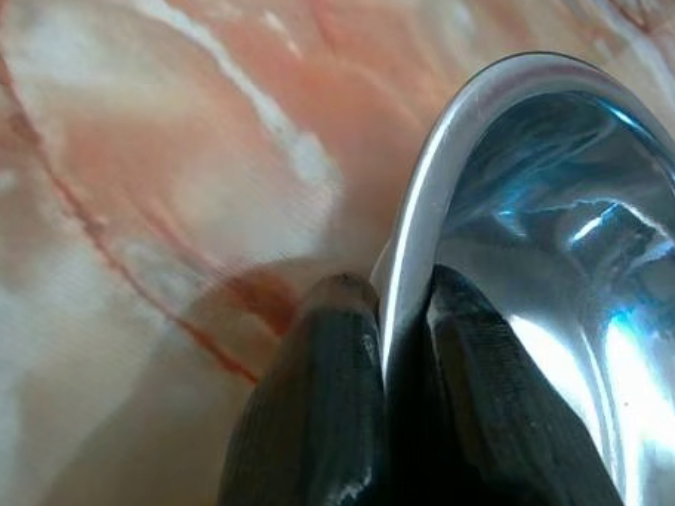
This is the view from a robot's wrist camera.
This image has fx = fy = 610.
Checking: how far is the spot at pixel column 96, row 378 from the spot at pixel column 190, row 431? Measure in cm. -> 2.0 centimeters
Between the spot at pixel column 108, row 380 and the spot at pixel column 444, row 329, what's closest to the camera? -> the spot at pixel column 444, row 329
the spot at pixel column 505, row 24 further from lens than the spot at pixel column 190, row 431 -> yes
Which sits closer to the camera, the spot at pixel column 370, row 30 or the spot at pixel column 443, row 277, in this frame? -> the spot at pixel column 443, row 277
